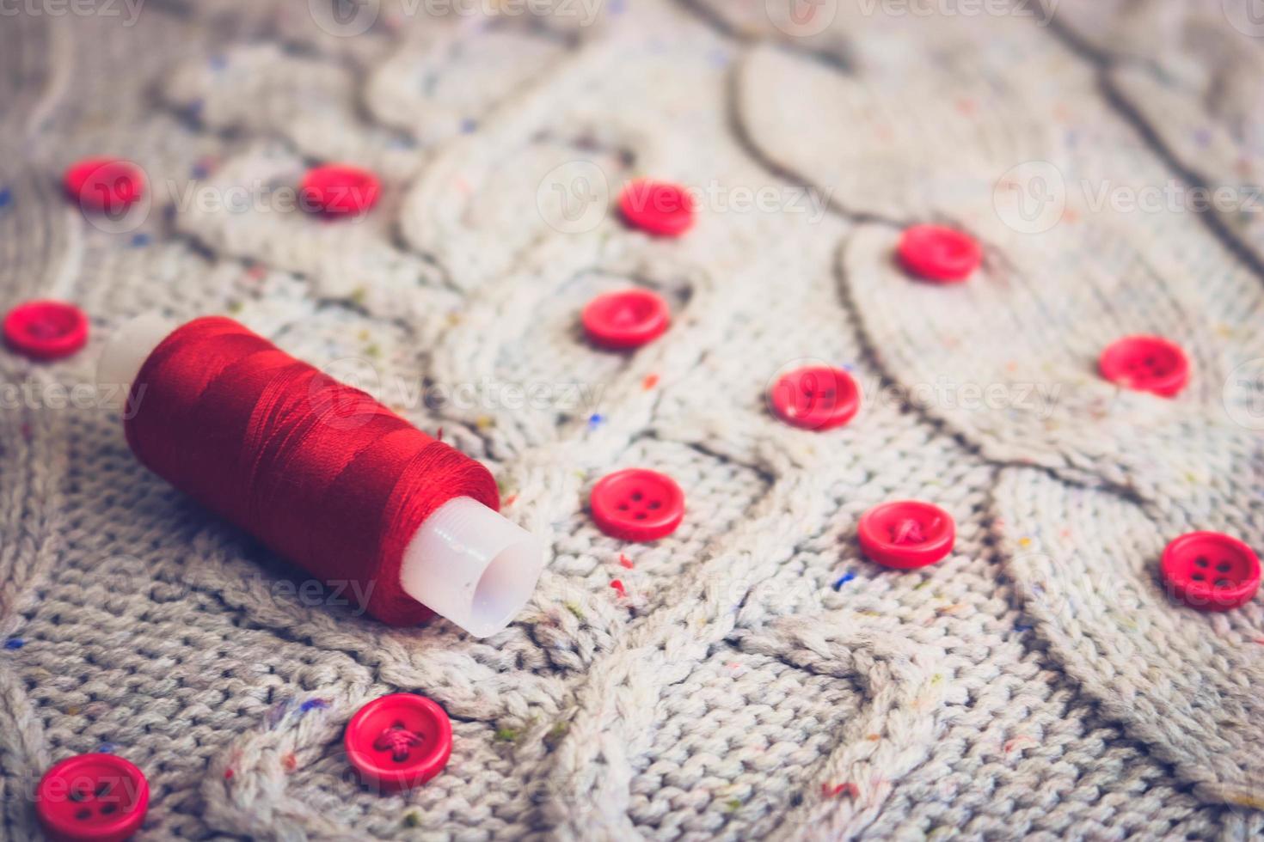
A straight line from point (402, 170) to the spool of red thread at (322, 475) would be 0.08 m long.
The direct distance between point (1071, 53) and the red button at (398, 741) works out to 0.16 m.
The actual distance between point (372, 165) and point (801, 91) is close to 0.07 m.
